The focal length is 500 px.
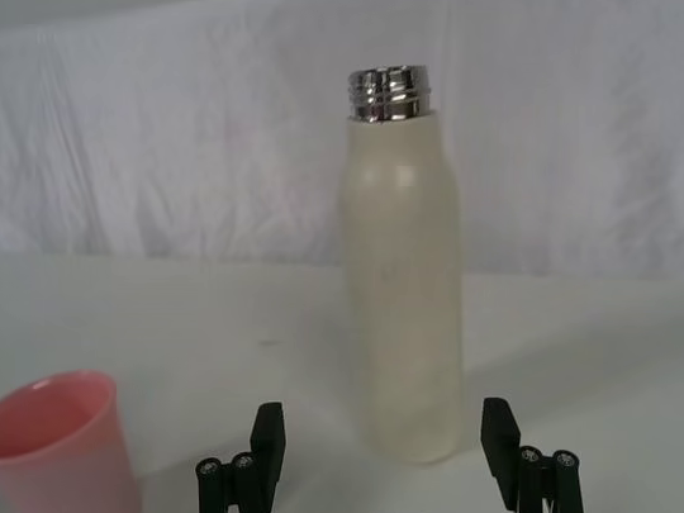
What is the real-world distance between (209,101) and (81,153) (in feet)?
0.767

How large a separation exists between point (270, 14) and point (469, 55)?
22.9 cm

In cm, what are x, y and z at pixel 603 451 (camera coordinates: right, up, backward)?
(15.9, -11.8, -29.4)

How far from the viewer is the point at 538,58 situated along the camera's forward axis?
1.603 ft

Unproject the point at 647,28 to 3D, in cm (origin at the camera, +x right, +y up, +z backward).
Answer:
(28.7, 21.5, -45.2)

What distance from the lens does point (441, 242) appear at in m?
0.245

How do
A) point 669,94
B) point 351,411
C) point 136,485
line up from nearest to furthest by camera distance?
point 136,485 → point 351,411 → point 669,94

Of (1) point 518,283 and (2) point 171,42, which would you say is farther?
(2) point 171,42

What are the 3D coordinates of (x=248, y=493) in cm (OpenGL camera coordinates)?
(-2.7, -6.9, -14.5)

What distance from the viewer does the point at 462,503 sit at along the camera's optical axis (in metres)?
0.274

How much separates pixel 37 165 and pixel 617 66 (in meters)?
0.780

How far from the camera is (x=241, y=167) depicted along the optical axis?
65.0 cm

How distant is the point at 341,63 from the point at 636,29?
29.6 cm

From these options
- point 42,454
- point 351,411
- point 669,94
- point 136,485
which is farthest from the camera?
point 669,94

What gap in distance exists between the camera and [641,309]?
0.433 meters

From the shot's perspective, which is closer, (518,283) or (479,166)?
(518,283)

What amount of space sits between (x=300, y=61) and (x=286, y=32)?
3.5cm

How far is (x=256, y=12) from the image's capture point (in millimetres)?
568

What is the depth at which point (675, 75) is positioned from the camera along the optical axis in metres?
0.460

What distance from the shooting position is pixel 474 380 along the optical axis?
0.372 metres

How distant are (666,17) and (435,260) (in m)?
0.392

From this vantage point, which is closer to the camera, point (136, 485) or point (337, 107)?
point (136, 485)

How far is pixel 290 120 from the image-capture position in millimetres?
602
